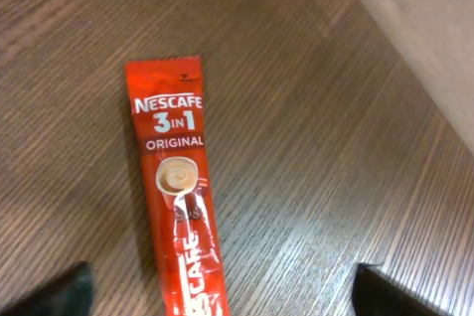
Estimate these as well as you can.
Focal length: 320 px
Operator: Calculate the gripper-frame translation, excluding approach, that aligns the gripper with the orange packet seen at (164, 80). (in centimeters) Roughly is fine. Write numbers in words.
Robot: Left: three centimetres and up: four centimetres.
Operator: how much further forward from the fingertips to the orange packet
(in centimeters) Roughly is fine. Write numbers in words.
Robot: Seven centimetres.
